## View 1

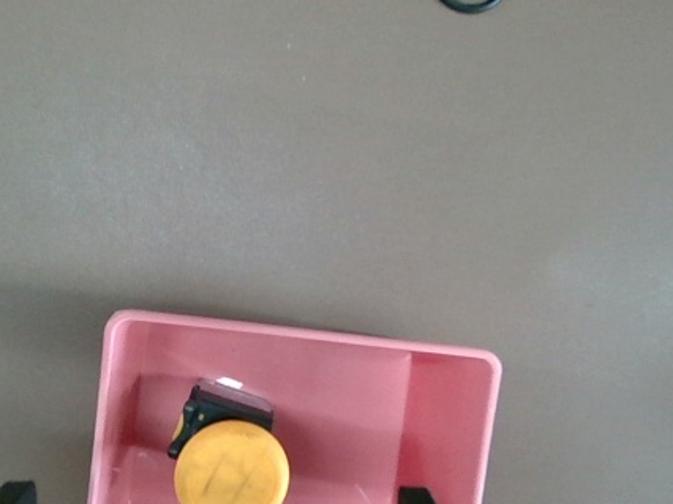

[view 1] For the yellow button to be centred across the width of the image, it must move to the right.
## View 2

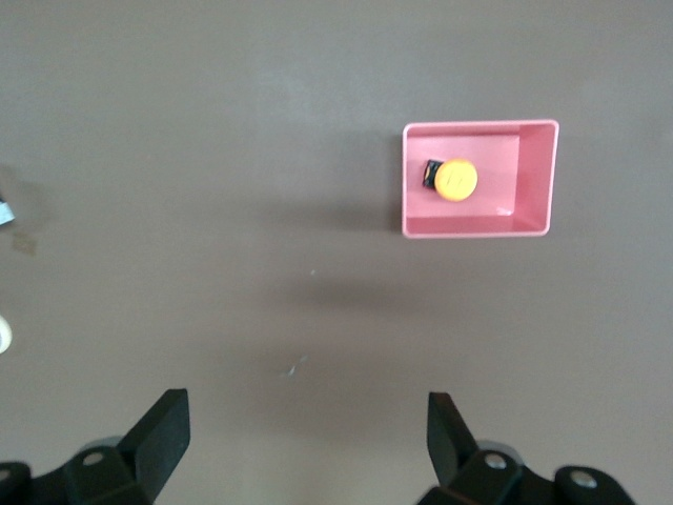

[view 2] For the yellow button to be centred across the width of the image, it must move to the left.
